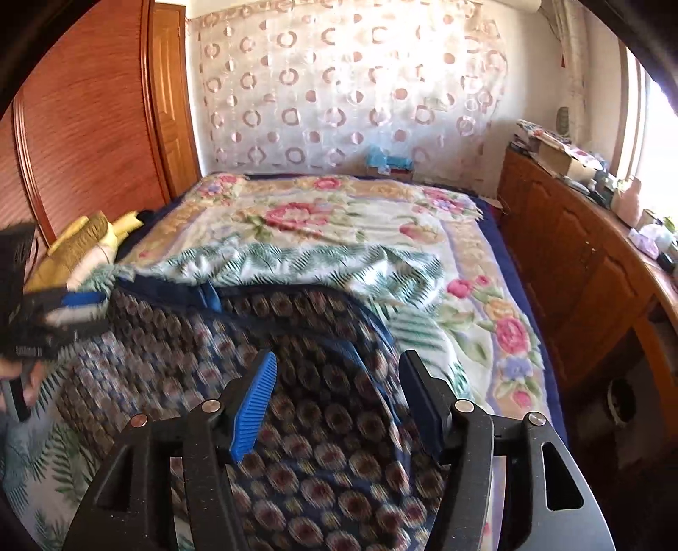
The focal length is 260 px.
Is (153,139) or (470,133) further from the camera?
(470,133)

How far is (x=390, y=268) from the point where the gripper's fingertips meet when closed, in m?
0.587

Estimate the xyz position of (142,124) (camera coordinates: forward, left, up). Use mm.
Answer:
(756, 873, 737)

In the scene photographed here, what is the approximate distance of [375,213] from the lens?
1.017 metres

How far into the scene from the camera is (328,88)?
1422mm

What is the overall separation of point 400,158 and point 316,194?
2.884 feet

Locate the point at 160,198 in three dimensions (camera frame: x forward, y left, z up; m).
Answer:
(1.026, 0.869, 0.448)

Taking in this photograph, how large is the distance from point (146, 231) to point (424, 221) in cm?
112.8

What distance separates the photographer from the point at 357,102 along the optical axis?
1477 millimetres

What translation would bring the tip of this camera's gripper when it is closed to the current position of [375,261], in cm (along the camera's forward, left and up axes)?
(57.9, -9.7, 11.3)

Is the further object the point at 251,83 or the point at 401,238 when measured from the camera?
the point at 251,83

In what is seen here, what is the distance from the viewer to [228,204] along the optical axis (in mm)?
1082

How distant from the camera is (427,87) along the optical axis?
4.305 feet

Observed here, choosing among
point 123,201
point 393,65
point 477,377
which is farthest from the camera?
point 393,65

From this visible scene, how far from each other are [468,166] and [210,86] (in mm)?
2046

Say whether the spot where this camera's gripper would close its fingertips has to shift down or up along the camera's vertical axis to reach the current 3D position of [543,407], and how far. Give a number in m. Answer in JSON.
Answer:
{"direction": "down", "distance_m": 0.220}

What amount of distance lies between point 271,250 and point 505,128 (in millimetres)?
1844

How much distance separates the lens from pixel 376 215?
1003 mm

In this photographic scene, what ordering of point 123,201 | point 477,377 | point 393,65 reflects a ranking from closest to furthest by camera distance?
point 477,377 < point 123,201 < point 393,65

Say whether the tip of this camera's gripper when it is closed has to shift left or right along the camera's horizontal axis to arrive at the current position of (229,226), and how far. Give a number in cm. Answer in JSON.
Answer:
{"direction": "left", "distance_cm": 41.7}

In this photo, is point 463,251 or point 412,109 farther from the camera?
point 412,109

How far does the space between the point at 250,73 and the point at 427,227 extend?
1683mm

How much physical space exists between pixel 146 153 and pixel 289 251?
88.8 centimetres

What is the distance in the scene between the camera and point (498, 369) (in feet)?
1.593

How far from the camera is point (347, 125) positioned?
160.1 centimetres

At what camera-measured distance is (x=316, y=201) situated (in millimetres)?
1095

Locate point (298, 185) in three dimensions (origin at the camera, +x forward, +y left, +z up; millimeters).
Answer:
(1235, 199, 522)
